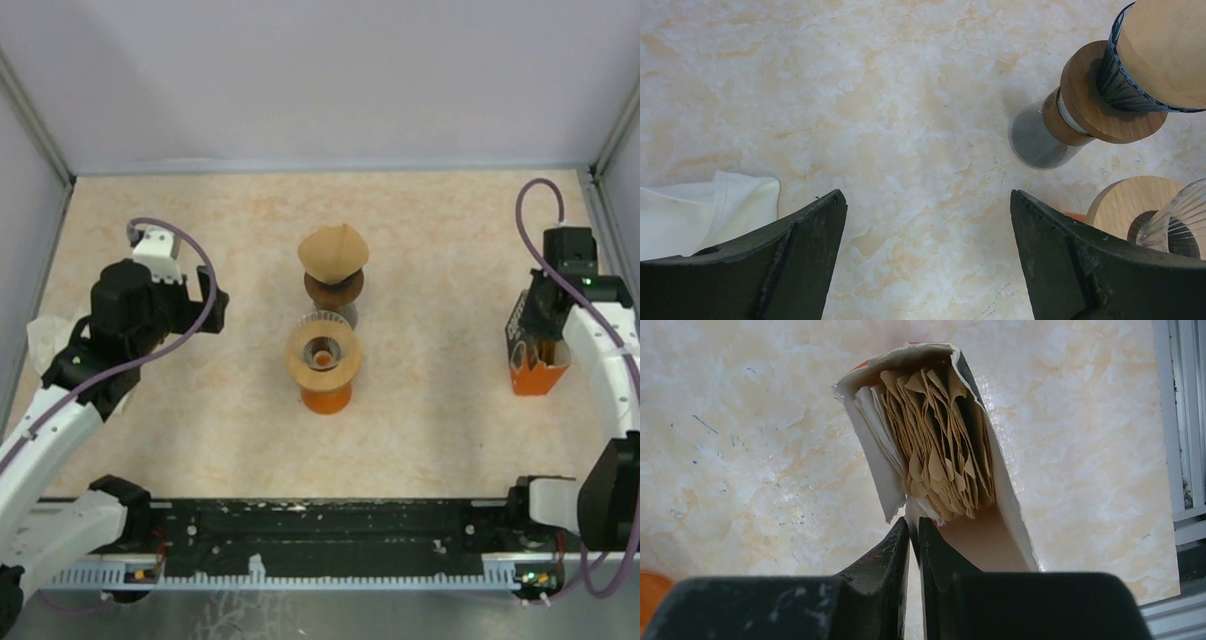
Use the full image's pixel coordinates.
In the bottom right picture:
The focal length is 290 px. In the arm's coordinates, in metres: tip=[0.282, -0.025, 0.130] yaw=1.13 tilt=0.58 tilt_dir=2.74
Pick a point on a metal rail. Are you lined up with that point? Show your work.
Metal rail: pixel (1184, 420)
Spot straight below the gripper: (921, 468)
Offset right in the image ≈ 0.250 m
Offset up in the image ≈ 0.044 m
Image right, in the arm's axes = (cos(yaw), sin(yaw)) = (cos(1.13), sin(1.13)) = (0.427, 0.904)
Image up, in the arm's axes = (-sin(yaw), cos(yaw)) = (-0.904, 0.427)
Move = offset right · image right + offset up · image up = 0.250 · (0.427, 0.904) + 0.044 · (-0.904, 0.427) = (0.067, 0.245) m
Target = tip + move = (0.282, -0.025) + (0.067, 0.245) = (0.349, 0.220) m
Length of the move = √(0.067² + 0.245²) = 0.254 m
Lined up (within 0.02 m)? 0.254 ≥ 0.02, so no
